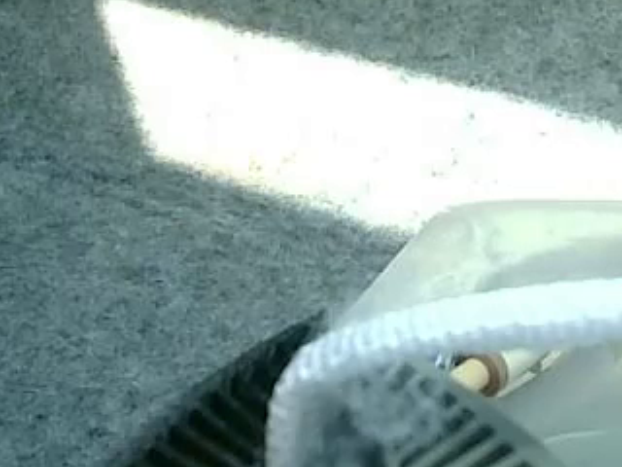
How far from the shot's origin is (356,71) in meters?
0.312

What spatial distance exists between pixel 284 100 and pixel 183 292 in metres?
0.077

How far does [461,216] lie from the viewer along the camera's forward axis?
29.0cm

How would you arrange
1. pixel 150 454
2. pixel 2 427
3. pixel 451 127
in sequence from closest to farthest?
pixel 150 454 < pixel 2 427 < pixel 451 127

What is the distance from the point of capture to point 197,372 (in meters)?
0.276

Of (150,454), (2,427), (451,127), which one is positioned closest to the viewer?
(150,454)

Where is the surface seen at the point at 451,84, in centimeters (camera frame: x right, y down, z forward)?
(5.0, -5.3, 31.0)

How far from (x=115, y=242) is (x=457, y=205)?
114mm

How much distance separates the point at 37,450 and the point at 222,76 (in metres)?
0.137

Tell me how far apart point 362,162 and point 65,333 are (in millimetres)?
111

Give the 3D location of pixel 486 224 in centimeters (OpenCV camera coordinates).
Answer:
(5.8, -0.3, 28.6)

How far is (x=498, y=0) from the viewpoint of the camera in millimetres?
322

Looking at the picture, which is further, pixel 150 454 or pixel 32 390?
pixel 32 390

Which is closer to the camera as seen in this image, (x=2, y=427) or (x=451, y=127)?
(x=2, y=427)

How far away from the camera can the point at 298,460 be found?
10.7cm

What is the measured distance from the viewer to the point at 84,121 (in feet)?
1.005

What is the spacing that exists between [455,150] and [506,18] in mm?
58

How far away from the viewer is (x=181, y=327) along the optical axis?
281 millimetres

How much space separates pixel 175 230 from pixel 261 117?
5.0cm

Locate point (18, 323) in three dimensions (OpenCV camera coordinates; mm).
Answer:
(-92, 28, 282)

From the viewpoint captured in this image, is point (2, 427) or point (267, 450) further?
point (2, 427)

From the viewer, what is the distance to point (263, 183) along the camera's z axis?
29.7 centimetres

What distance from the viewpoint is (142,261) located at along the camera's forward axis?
0.946 ft
